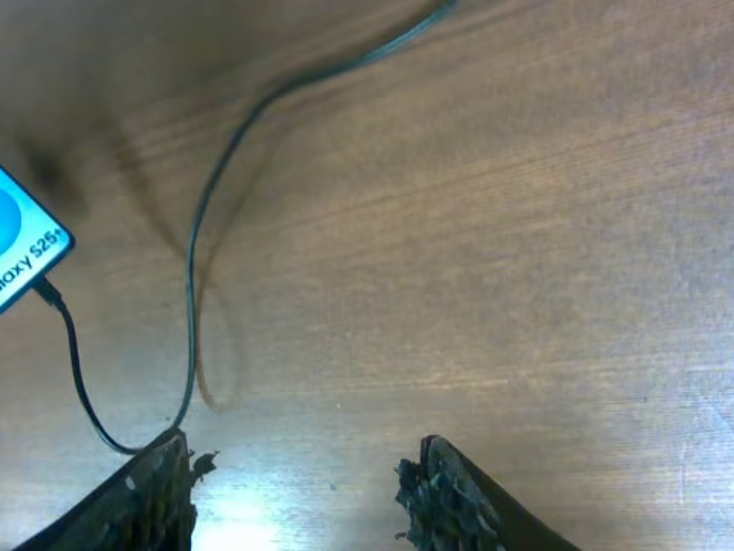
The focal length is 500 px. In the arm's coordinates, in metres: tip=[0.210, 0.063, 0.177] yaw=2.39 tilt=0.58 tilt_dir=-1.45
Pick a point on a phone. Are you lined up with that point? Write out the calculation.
Phone: at (0, 239)
Spot straight below the gripper: (471, 319)
Error right in the image ≈ -0.294 m
Error up in the image ≈ 0.042 m
Image right, in the arm's axes = (cos(yaw), sin(yaw)) = (cos(2.39), sin(2.39)) = (-0.731, 0.683)
Image up, in the arm's axes = (-sin(yaw), cos(yaw)) = (-0.683, -0.731)
Move = error right * image right + error up * image up = -0.294 * (-0.731, 0.683) + 0.042 * (-0.683, -0.731) = (0.186, -0.232) m
Goal = tip + move = (0.210, 0.063) + (0.186, -0.232) = (0.396, -0.169) m
Length of the move = sqrt(0.186^2 + (-0.232)^2) = 0.297 m
Lined up (within 0.02 m)? 0.297 >= 0.02, so no
